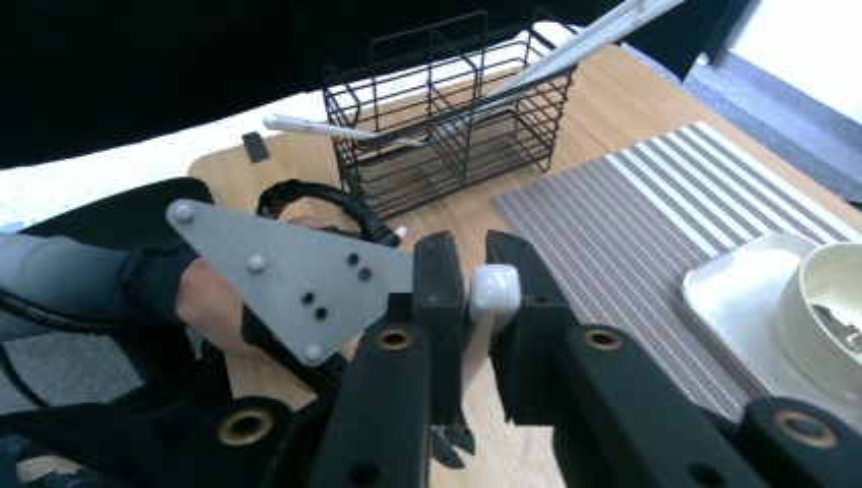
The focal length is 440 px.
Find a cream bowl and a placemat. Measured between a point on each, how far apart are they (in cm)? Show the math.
Cream bowl: at (822, 297), depth ≈ 34.9 cm
Placemat: at (633, 218), depth ≈ 43.2 cm
Gap in the image plane ≈ 13.2 cm
Depth gap = 43.2 - 34.9 = 8.3 cm
Distance = sqrt(gap in the image plane^2 + depth gap^2) = sqrt(13.2^2 + 8.3^2) = 15.6 cm
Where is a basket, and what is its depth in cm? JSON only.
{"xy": [448, 149], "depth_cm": 49.1}
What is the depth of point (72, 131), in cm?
110.2
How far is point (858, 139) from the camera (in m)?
1.391
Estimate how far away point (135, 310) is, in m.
0.276
